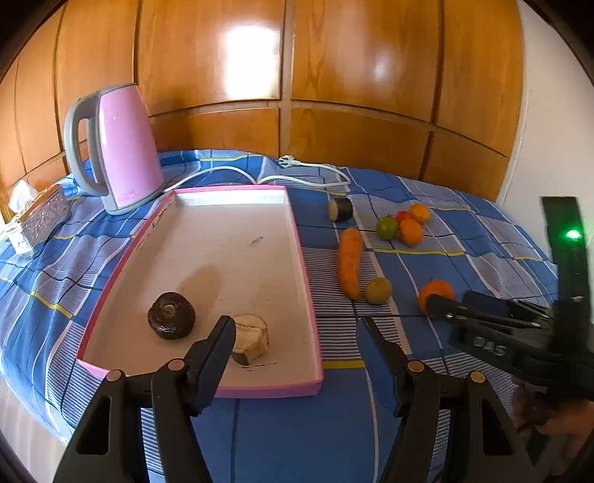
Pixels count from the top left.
Query: Tell me by how much the green tomato near <386, 227> is farther from the camera than the large orange near <437, 290>. No need to be exact. Tell me briefly.
Result: 11 centimetres, approximately.
Query: Please identify which of the pale cut eggplant slice near <248, 337> and the spot at pixel <245, 205> is nearest the camera. Tell me briefly.
Result: That's the pale cut eggplant slice near <248, 337>.
Query: Order the small greenish fruit near <378, 290> and the spot at pixel <322, 167> by distance to the camera: which is closest? Tell me briefly.
Result: The small greenish fruit near <378, 290> is nearer the lens.
Query: Measure how much further back the blue checked cloth near <463, 207> is relative to the carrot near <350, 262>. No need to be exact. Tell me briefly.
Result: Something like 19 centimetres.
Query: How far away from the viewer does the pink kettle near <123, 149> sit? No need to be exact. Tell me briefly.
Result: Close to 27 centimetres.
Query: Depth reading at the spot at pixel <170, 176>? No need to be exact. Tell me briefly.
Result: Roughly 45 centimetres from the viewpoint.
